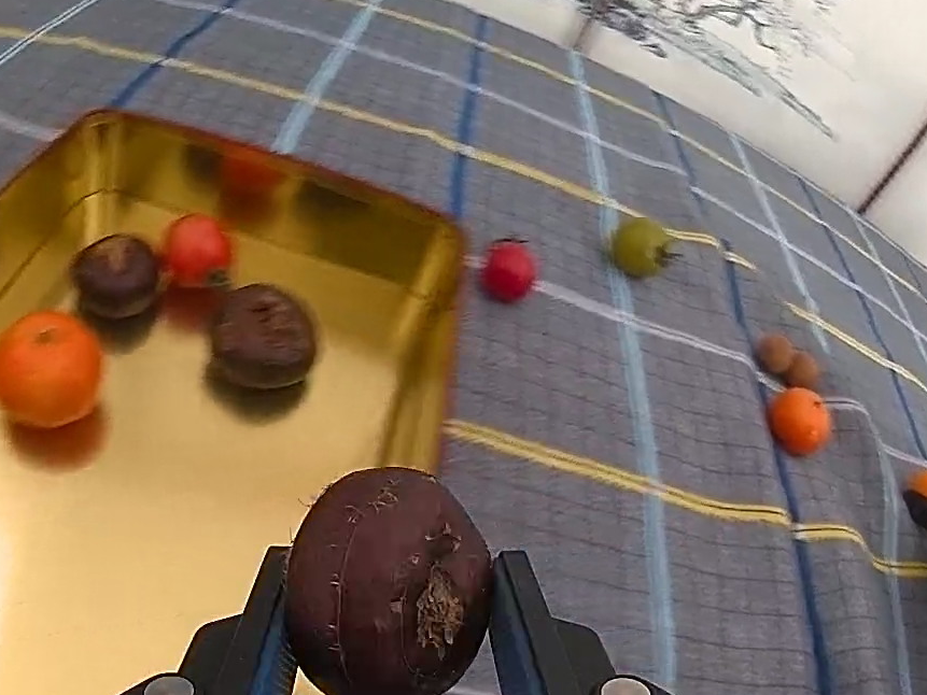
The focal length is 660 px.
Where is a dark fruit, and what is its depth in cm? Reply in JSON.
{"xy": [388, 596], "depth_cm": 9.4}
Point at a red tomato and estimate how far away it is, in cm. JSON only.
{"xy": [196, 246], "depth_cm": 24.8}
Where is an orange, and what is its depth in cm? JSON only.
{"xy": [46, 363], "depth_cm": 19.0}
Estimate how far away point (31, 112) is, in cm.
30.8
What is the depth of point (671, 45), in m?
0.701
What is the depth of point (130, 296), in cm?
23.7
